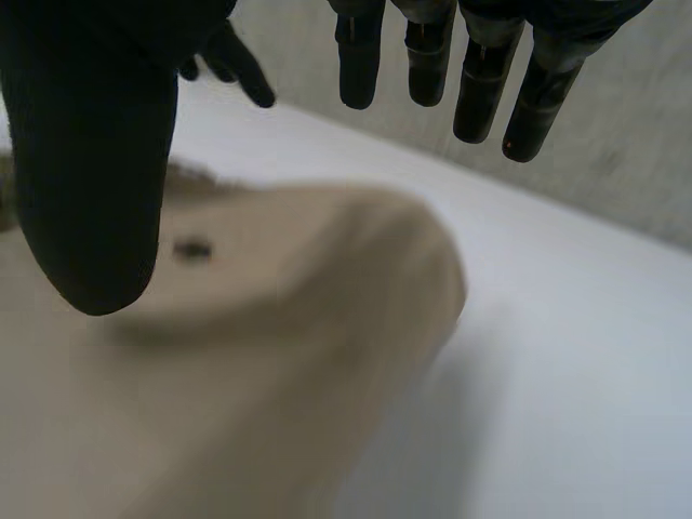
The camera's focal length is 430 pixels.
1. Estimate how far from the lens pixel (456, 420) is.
29.6 centimetres.
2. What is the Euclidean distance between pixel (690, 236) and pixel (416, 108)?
39.4 centimetres.
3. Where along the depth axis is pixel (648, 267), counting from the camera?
47.0 centimetres.
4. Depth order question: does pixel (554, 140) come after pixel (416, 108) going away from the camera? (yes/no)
No.
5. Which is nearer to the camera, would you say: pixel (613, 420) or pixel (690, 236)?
Pixel (613, 420).
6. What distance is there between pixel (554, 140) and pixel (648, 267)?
20.0 centimetres.
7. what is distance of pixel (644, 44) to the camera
48.1 centimetres.
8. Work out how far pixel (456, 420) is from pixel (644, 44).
48.0 centimetres.
